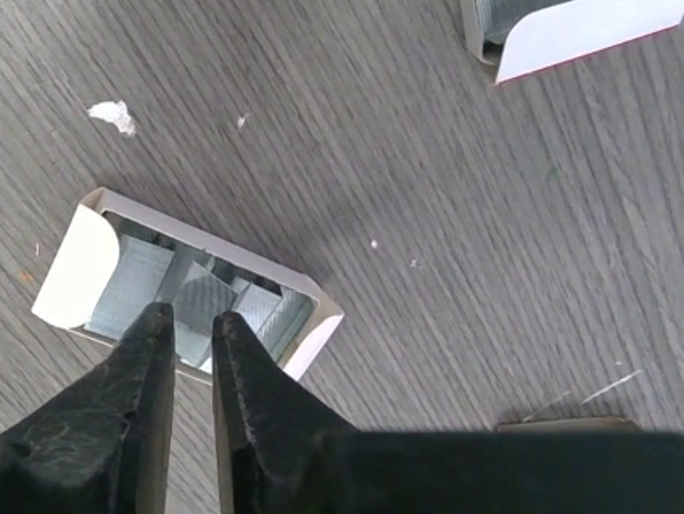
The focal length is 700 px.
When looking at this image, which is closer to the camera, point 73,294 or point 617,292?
point 73,294

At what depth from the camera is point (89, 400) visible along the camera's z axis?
0.09 metres

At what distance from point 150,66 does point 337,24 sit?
39mm

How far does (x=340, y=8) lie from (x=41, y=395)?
4.74 inches

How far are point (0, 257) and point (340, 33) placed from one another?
0.09 metres

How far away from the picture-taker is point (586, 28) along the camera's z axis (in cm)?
13.6

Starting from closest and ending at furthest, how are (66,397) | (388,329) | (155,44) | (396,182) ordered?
(66,397) < (155,44) < (396,182) < (388,329)

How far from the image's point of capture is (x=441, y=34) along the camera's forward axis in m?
0.15

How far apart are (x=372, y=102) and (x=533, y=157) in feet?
0.13

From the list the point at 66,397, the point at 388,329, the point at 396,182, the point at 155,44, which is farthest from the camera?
the point at 388,329

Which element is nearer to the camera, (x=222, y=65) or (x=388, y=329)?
(x=222, y=65)

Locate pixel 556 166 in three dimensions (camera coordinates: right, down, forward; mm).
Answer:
(47, -21, 170)

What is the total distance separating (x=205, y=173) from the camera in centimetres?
15.2

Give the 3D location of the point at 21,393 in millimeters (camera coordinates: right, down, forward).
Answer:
(-83, 36, 171)

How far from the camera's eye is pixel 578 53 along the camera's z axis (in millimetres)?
142

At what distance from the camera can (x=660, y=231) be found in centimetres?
18.6

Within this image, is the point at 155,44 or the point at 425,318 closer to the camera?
the point at 155,44

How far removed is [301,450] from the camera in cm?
7.6

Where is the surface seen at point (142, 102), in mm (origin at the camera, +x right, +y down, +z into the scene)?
(-42, -32, 140)

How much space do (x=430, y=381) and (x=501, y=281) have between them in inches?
1.33

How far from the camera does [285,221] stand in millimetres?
162

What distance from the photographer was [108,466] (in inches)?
2.53

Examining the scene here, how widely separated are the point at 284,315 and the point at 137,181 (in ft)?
0.15
